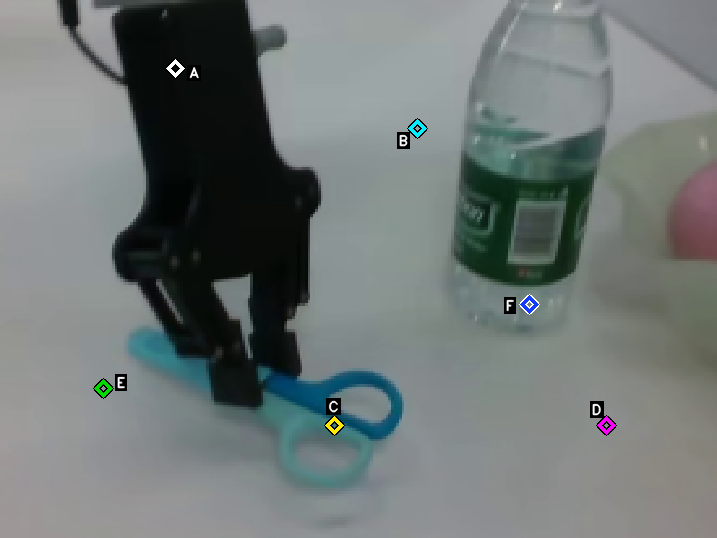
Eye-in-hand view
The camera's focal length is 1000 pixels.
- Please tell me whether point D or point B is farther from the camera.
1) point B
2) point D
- 1) point B
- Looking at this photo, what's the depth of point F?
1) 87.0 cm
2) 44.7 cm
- 2) 44.7 cm
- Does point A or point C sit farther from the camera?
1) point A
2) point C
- 2) point C
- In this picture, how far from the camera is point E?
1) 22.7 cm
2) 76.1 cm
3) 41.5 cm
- 3) 41.5 cm
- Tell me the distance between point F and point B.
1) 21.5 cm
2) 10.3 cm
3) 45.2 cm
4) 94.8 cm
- 1) 21.5 cm
